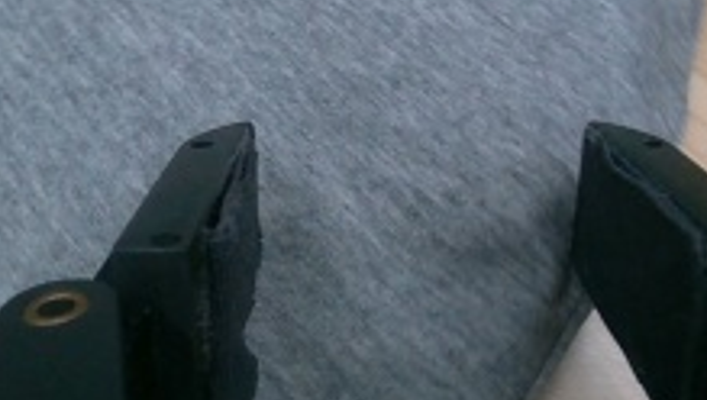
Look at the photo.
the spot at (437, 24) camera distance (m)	0.116
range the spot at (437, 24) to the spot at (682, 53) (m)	0.046
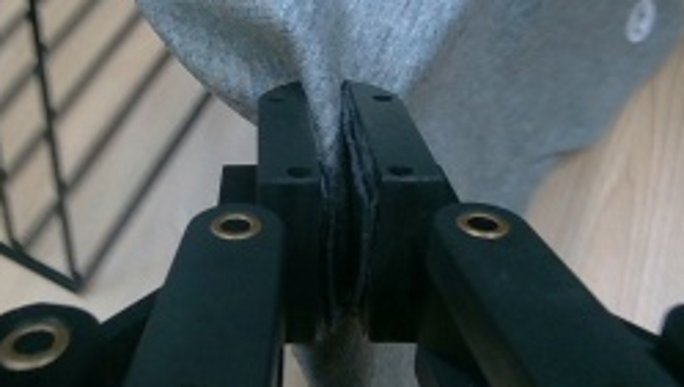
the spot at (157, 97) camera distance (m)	0.278
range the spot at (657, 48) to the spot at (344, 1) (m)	0.192
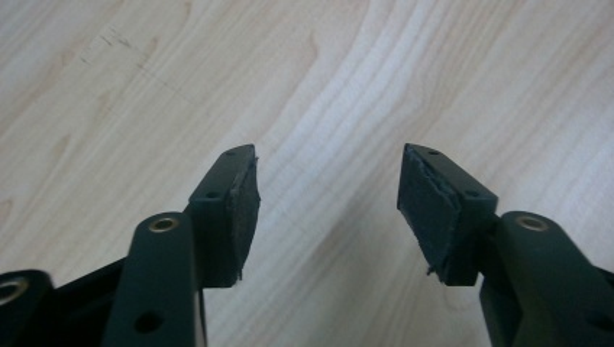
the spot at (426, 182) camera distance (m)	0.089
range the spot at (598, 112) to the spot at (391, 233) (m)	0.099
